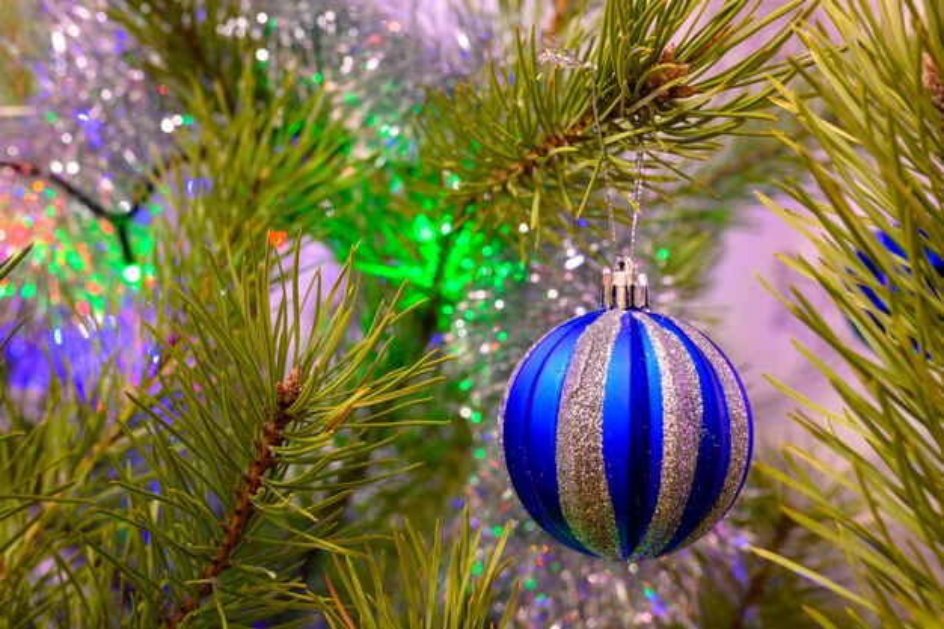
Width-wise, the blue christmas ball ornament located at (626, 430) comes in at 6 cm.
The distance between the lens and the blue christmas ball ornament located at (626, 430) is 28 cm.
